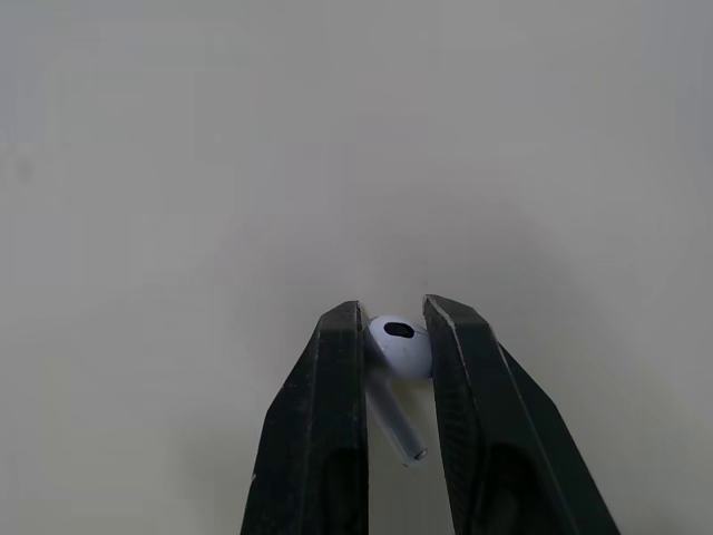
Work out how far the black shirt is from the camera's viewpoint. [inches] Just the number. Black shirt not visible.
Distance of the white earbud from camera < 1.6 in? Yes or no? No.
